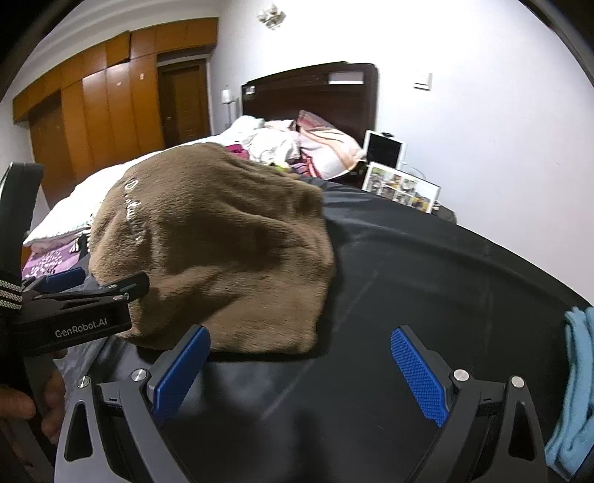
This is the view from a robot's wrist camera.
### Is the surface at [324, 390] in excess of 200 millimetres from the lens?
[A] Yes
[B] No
B

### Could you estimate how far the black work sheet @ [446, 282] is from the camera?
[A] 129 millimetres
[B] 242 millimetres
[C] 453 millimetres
B

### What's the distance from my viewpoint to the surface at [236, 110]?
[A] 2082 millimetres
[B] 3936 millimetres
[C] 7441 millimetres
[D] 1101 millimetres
A

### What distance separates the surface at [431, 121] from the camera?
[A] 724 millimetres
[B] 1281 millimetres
A

